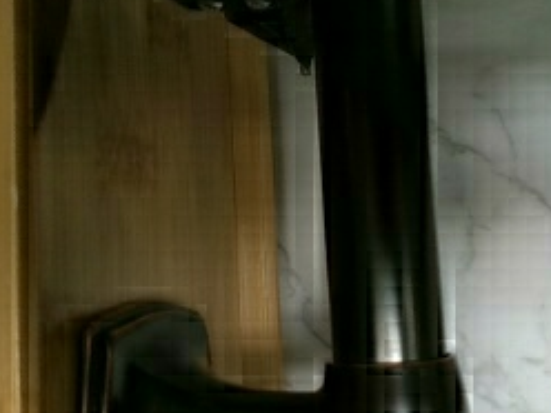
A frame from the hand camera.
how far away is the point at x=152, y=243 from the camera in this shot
About 14.3 cm
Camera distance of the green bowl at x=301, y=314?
I can't answer that: there isn't a green bowl in the photo.
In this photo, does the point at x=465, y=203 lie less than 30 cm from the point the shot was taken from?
Yes
